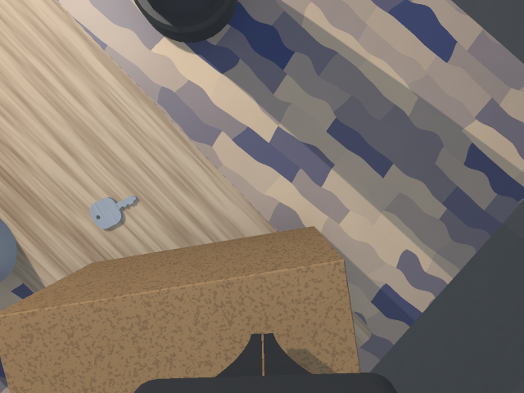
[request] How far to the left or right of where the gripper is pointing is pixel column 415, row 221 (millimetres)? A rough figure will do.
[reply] 147 millimetres to the right
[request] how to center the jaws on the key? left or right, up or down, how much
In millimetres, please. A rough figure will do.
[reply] 142 millimetres to the left, 55 millimetres up
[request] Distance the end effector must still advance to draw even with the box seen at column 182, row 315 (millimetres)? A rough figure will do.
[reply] 20 millimetres
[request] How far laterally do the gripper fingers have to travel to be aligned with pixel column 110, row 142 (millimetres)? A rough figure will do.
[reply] 140 millimetres to the left
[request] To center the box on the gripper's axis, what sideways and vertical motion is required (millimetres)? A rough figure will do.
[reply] 48 millimetres to the left, 7 millimetres up
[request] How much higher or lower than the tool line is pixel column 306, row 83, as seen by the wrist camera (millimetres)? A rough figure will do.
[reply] 172 millimetres up
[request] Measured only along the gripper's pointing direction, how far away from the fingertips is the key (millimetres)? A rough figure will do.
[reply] 118 millimetres
